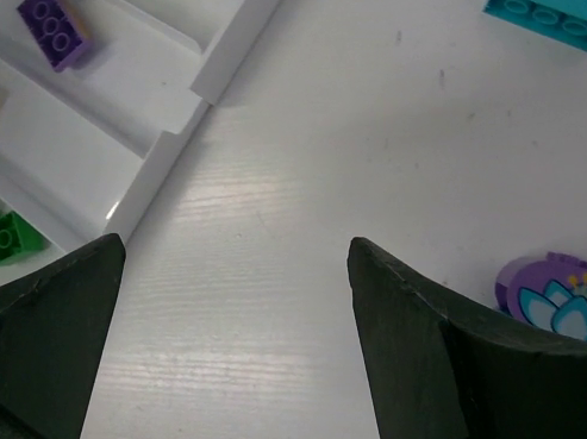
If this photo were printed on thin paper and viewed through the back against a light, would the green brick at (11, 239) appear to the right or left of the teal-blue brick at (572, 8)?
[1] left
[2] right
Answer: 2
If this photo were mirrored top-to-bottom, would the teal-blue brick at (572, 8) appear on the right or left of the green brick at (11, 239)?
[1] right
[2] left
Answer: 1
